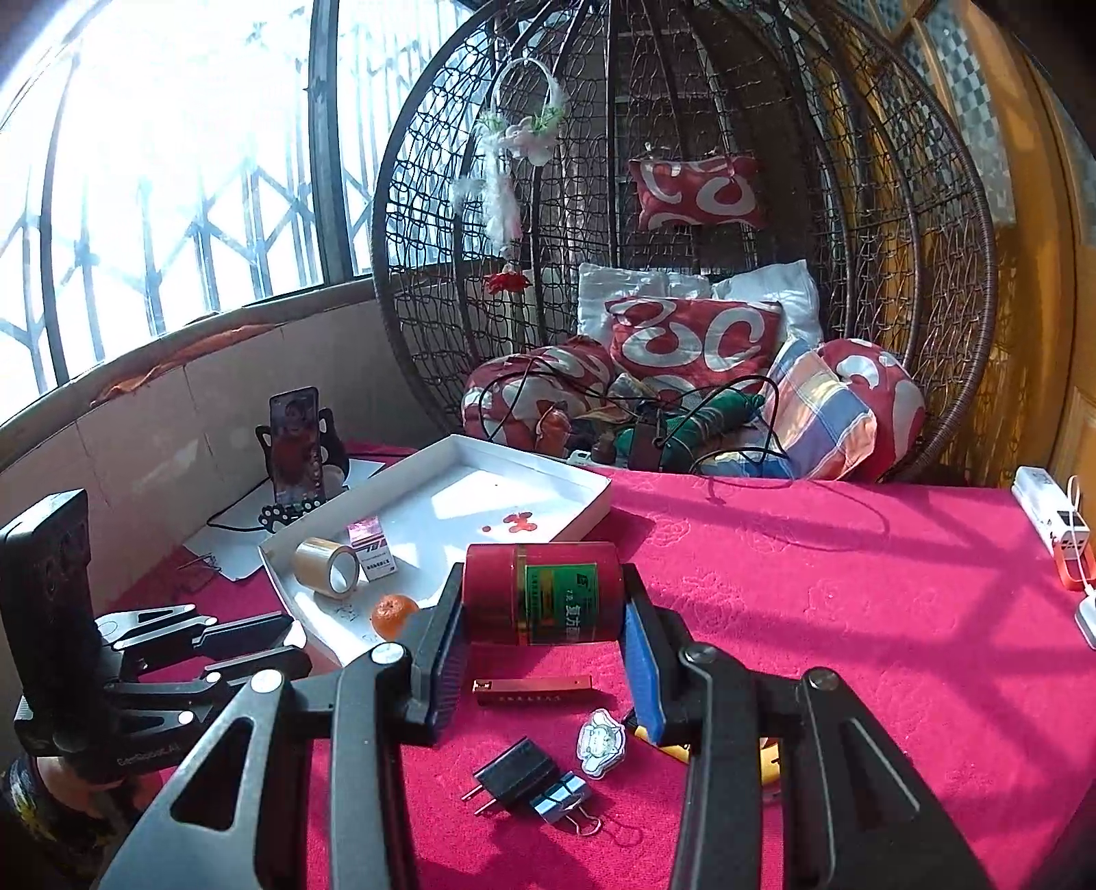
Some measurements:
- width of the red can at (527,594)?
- 2.7 centimetres wide.
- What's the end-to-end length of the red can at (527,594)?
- Somewhere around 4.0 centimetres.
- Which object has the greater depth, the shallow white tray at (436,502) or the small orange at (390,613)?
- The shallow white tray.
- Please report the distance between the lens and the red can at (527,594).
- The red can at (527,594) sits about 10.0 centimetres away.
